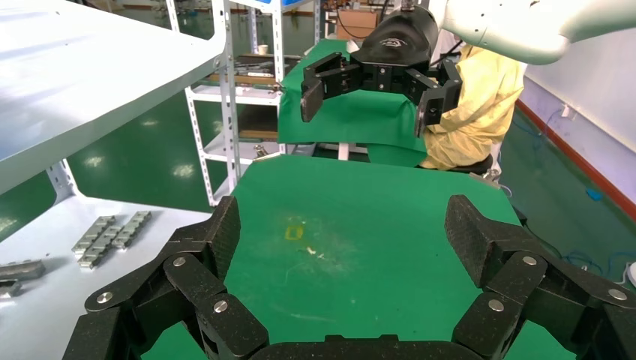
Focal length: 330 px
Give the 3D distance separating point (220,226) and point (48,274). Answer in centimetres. 71.3 cm
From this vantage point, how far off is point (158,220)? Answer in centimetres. 77.7 cm
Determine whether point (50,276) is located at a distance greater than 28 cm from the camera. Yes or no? Yes
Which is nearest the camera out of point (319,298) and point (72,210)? Point (319,298)
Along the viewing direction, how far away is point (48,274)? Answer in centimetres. 62.7 cm
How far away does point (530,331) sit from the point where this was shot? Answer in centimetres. 45.2 cm
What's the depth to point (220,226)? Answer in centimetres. 13.0 cm
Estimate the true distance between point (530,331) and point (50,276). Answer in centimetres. 83.4 cm
